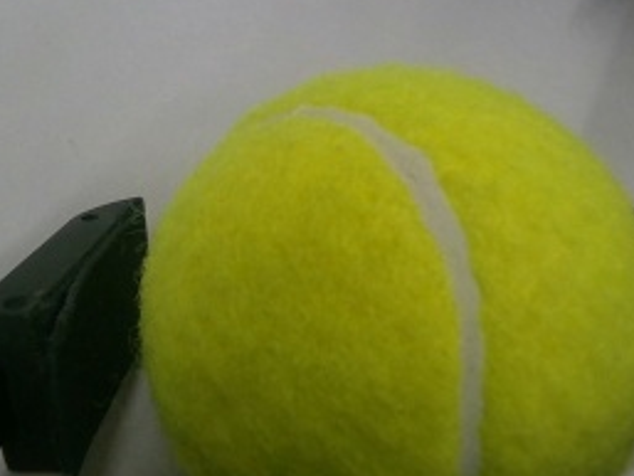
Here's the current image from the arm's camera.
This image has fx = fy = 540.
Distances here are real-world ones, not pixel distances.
Input: How far from point <349, 20> is point <576, 166>?
Output: About 11.0 cm apart.
Input: Estimate, in the real 3D scene, the distance from point <97, 164> to point <13, 20>.
Output: About 4.2 cm apart.
Input: Give me the depth of point <349, 20>.
Output: Close to 14.5 cm.
Input: i need the depth for point <13, 20>
Output: Its depth is about 11.8 cm.
Input: Point <615, 425> is how far from the camera?
Output: It's roughly 4.7 cm from the lens.
Input: What's the spatial distance between point <615, 425> and point <613, 166>?
Output: Around 12.1 cm.
Input: How much distance separates the camera from point <97, 164>?
Output: That's 11.0 cm.
Input: What's the depth of point <161, 80> in this frame?
Output: I'd say 12.2 cm.
